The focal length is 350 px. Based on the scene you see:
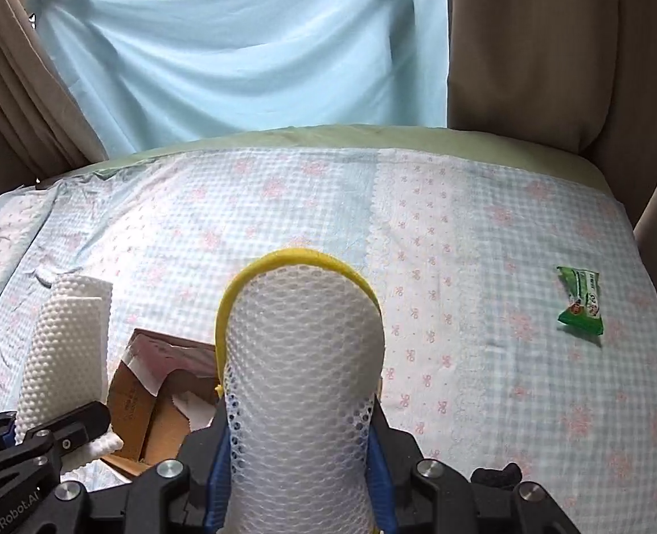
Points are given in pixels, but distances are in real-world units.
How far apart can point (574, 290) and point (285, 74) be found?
0.903 metres

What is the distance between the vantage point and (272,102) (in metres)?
0.997

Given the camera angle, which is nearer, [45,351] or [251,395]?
[251,395]

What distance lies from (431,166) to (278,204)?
11.89 inches

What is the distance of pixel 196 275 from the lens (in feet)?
1.875

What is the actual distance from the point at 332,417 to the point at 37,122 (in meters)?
1.381

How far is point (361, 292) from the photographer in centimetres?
10.3

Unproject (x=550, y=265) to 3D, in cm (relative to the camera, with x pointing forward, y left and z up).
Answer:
(48.1, -35.9, 1.5)

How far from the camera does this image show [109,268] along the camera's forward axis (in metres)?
0.626

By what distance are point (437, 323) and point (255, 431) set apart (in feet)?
1.337

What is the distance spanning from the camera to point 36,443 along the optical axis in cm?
9.4

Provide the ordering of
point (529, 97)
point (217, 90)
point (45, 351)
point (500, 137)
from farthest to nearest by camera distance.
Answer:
point (217, 90) → point (500, 137) → point (529, 97) → point (45, 351)

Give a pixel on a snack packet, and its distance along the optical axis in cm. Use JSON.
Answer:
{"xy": [580, 300], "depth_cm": 39.3}

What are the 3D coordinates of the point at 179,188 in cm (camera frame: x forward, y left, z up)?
(73.8, 33.5, 18.8)

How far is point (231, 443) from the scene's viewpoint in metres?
0.089

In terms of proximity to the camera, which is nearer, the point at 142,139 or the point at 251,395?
the point at 251,395

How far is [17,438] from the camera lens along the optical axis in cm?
10.0

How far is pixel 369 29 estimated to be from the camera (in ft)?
2.507
